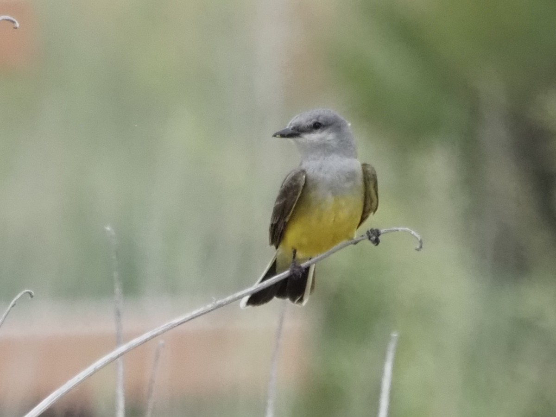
Measured point to point, the western kingbird located at (316,202) and point (58,338) are 0.5 meters apart.
The z-distance from the camera to point (44,349) is 1.4 meters.
In terms of distance to the camera, between point (301,284) and point (58,338) the larger belongs to point (58,338).
The estimated depth of the western kingbird from the camera is 1.1 meters.
The 3D distance between point (301,284) and point (44,349) comes to 0.4 meters.
The distance from the camera to point (222,333) is 1.5 meters.
